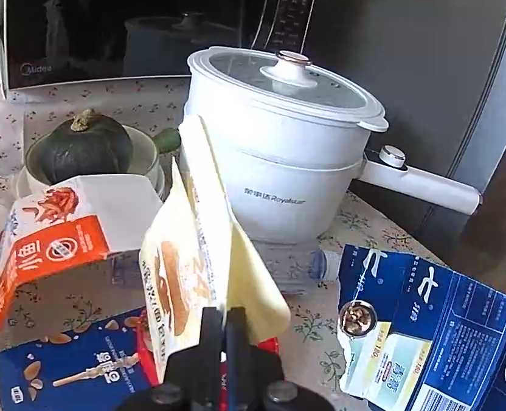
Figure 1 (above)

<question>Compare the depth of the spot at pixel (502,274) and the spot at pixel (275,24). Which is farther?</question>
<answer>the spot at pixel (502,274)</answer>
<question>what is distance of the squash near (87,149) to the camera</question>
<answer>approximately 34.1 cm</answer>
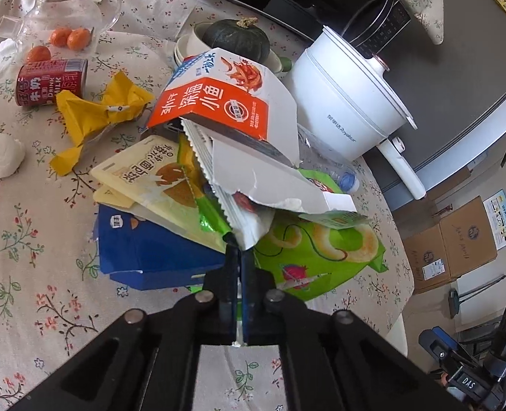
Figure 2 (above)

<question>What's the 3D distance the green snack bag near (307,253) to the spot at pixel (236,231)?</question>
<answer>approximately 5.0 cm</answer>
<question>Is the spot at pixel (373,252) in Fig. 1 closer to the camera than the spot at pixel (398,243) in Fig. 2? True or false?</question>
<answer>true</answer>
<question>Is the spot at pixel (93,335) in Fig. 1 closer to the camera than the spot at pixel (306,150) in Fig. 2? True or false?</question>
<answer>true</answer>
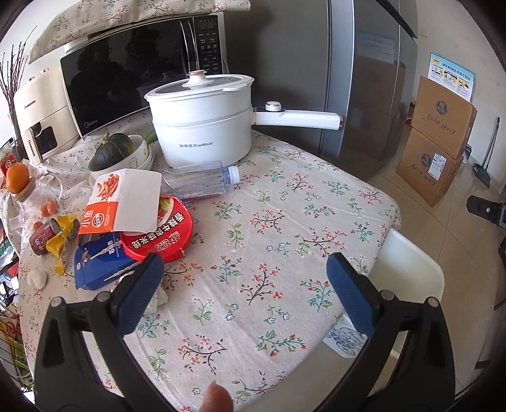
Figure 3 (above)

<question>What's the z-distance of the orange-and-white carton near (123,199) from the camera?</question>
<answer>approximately 25.3 cm</answer>
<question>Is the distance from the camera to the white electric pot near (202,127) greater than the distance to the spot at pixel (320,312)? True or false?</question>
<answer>true</answer>
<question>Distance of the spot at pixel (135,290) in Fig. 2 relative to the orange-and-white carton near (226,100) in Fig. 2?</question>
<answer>approximately 18.5 cm</answer>
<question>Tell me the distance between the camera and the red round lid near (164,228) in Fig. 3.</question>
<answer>approximately 26.9 cm</answer>
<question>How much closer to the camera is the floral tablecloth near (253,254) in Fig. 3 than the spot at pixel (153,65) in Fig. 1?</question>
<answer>22.1 cm</answer>
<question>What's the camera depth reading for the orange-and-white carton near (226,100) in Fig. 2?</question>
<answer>approximately 19.3 cm</answer>
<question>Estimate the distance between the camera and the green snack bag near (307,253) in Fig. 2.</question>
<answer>approximately 13.6 cm</answer>
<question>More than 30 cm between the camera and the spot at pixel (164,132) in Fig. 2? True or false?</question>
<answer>false</answer>
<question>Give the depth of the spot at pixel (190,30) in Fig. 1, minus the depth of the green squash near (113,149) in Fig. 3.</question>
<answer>15.1 cm</answer>
